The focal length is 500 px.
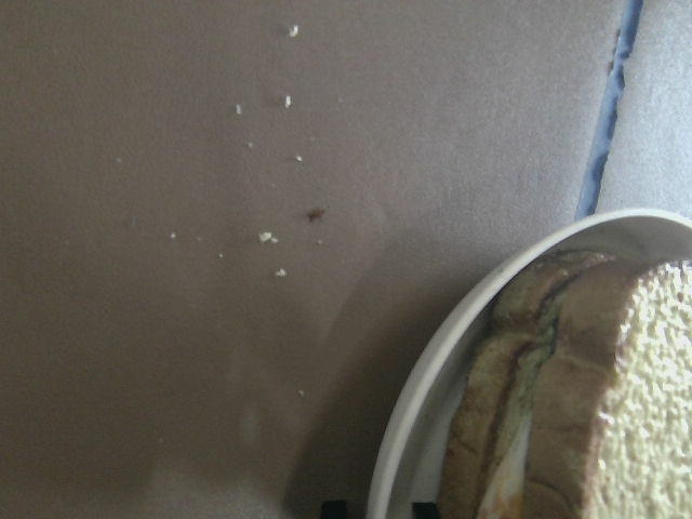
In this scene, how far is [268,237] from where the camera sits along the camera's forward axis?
0.472 ft

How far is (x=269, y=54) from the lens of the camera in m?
0.139

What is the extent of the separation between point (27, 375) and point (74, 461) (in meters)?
0.025

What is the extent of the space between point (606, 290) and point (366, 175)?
0.076 meters

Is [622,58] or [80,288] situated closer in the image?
[80,288]

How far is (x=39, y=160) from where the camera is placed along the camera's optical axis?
0.118m

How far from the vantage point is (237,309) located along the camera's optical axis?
14.2 centimetres

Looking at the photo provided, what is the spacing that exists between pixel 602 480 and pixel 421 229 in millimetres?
87

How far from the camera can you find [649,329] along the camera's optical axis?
0.137 m

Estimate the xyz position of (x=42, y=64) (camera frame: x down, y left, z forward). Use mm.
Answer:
(-46, 71, 116)

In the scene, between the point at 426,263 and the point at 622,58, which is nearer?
the point at 426,263

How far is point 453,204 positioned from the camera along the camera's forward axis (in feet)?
0.560

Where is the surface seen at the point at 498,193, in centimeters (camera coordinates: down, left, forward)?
(-2.5, -5.4, 17.9)

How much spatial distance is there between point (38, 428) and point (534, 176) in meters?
0.174

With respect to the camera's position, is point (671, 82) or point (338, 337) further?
point (671, 82)

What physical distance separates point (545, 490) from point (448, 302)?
2.57 inches

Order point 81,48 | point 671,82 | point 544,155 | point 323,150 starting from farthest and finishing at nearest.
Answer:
1. point 671,82
2. point 544,155
3. point 323,150
4. point 81,48

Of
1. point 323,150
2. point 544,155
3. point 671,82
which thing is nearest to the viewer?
point 323,150

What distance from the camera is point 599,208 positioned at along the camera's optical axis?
20.2cm

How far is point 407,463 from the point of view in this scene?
0.165m

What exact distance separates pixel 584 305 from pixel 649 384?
0.087 ft

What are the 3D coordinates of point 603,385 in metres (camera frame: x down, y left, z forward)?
(0.032, -0.066, 0.129)

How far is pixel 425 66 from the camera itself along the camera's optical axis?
0.161m
